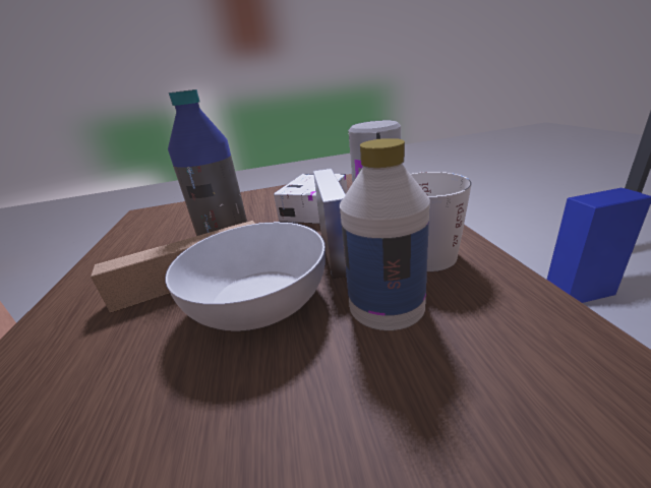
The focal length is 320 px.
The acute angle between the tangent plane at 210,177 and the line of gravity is 0°.
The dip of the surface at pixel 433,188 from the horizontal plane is 86°.
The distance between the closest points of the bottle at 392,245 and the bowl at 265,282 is 0.02m.
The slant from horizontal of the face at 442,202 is 86°.
